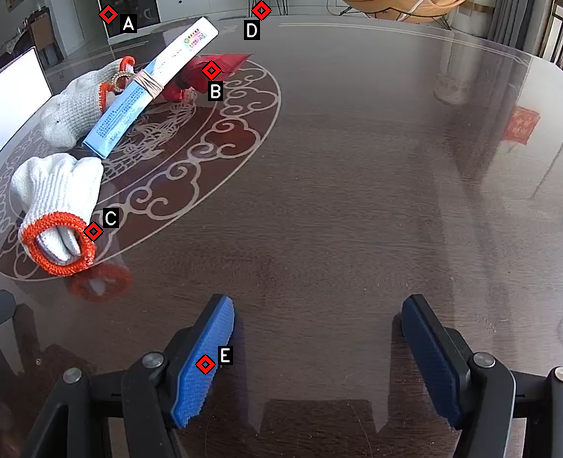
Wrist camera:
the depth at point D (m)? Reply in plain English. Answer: It's roughly 2.288 m from the lens.
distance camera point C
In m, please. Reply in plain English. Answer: 0.174 m.
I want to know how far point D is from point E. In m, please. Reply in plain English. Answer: About 3.040 m apart.
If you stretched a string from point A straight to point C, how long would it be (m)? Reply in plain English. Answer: Straight line: 3.922 m.
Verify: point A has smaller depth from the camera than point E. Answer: No.
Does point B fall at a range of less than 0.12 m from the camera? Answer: No.
